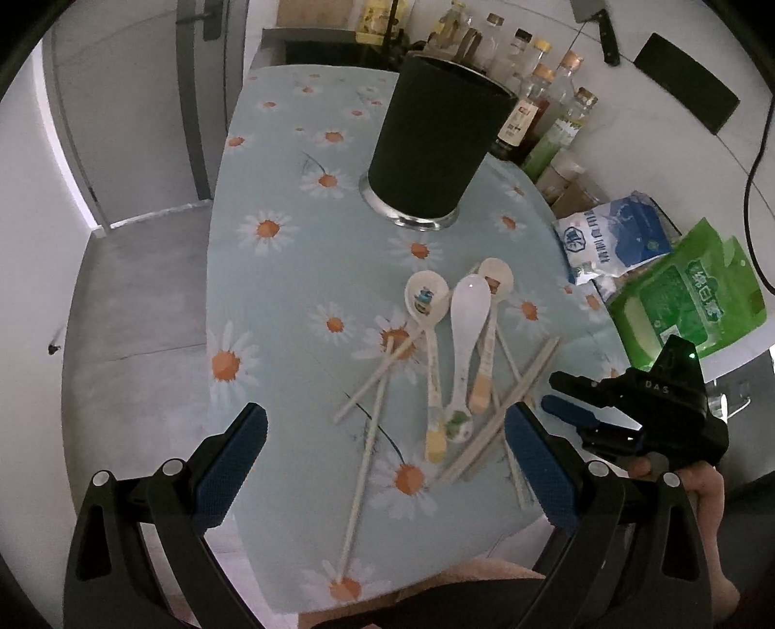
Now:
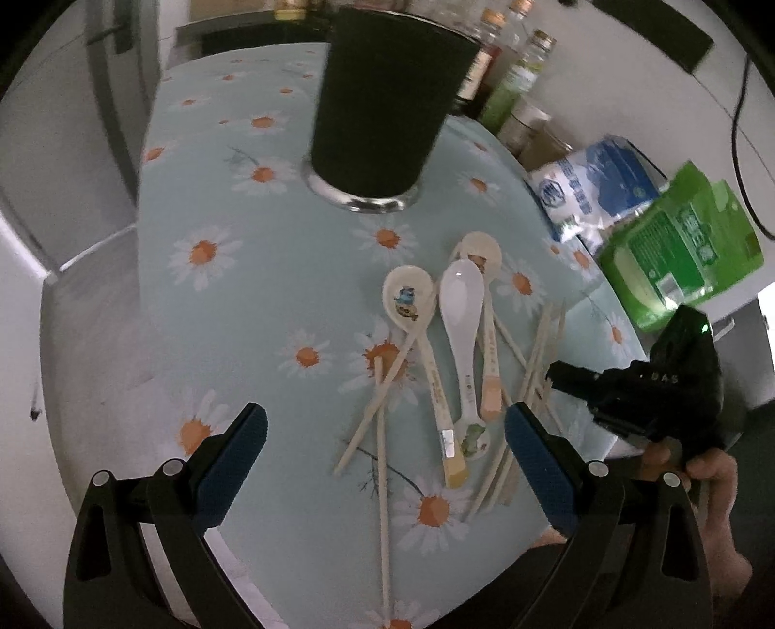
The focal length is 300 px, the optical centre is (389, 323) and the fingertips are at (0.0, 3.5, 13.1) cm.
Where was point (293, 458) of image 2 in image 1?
[302, 399]
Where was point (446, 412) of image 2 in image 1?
[437, 395]
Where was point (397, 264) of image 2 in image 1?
[422, 269]
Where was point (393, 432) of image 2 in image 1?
[389, 399]
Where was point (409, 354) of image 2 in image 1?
[417, 341]
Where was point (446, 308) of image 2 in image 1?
[455, 311]
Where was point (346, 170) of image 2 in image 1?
[395, 190]
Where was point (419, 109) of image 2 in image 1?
[461, 151]
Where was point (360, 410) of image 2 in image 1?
[366, 374]
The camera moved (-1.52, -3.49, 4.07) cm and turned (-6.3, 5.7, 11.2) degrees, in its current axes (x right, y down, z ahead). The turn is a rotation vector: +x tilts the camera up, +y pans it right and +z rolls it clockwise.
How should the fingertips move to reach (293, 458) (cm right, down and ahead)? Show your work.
Same point in image 1: (302, 399)
Lens distortion: too large to triangulate
Depth ~ 15.8 cm
Right of the camera ~ -5.7 cm
Down from the camera ~ 8.0 cm
From the fingertips = (right, down, depth) - fingertips = (-5.7, 8.0, 15.8) - (0.0, 3.5, 13.1) = (-5.7, 4.5, 2.7) cm
Would closing now pinch that exact spot? no
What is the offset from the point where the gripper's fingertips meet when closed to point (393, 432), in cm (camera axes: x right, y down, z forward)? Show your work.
Same point in image 1: (389, 399)
Lens distortion: small
Corrected for the turn = (389, 399) rotated by (6.3, -5.7, -11.2) degrees = (371, 367)
Disparity in y = 367 - 432 = -65 px
Pixels from centre = 367 - 323 = 44 px
Depth = (focal length * move down - pixels from centre * move ahead) / disparity = (300 * (-3.49) - 44 * 4.07) / (-65) = (-1047 - 179.08) / (-65) = -1226.08 / (-65) = 18.9 cm
Right of the camera ~ 0.2 cm
Down from the camera ~ 7.2 cm
From the fingertips = (right, down, depth) - fingertips = (0.2, 7.2, 18.9) - (0.0, 3.5, 13.1) = (0.2, 3.7, 5.8) cm
Would closing now pinch that exact spot? no
